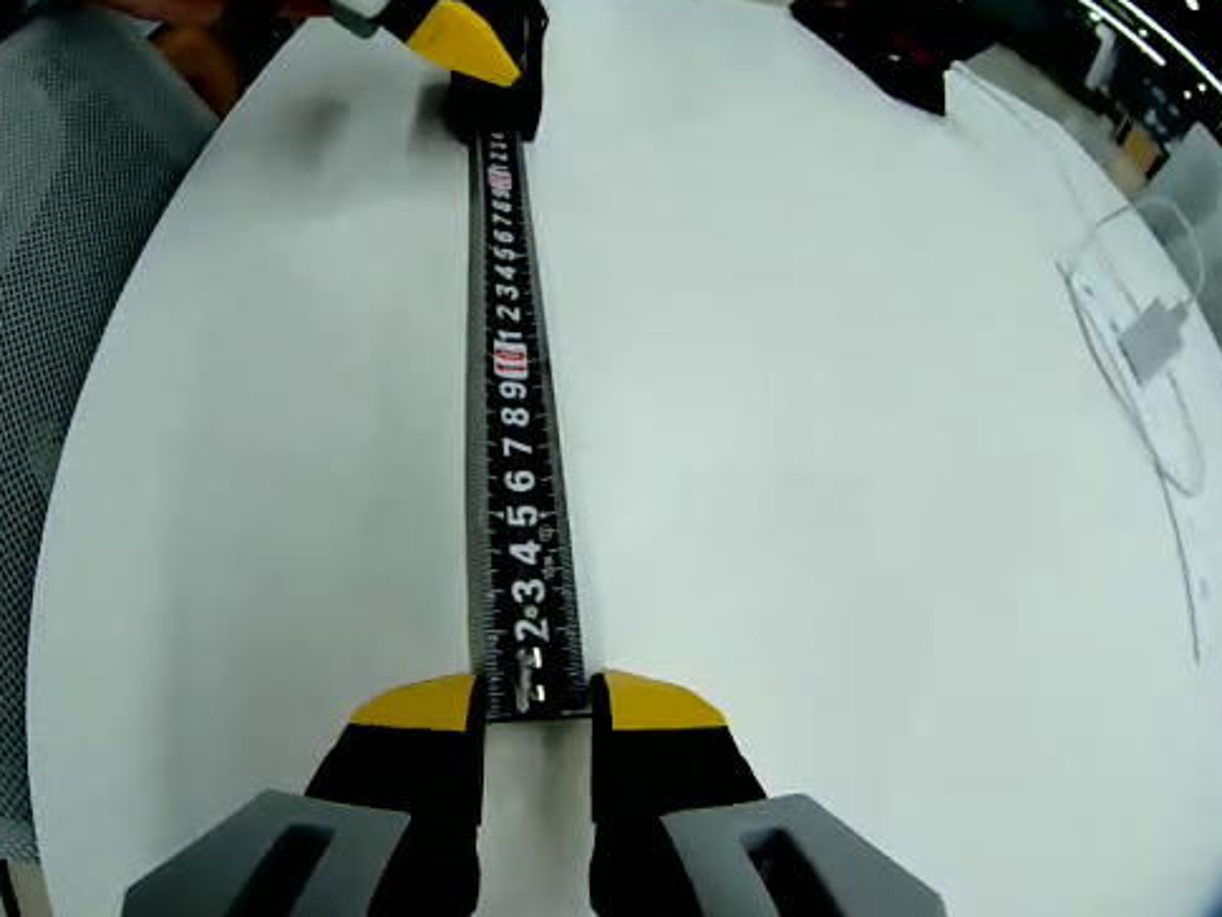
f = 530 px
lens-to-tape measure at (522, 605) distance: 121 mm.
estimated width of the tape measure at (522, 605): 25 mm.
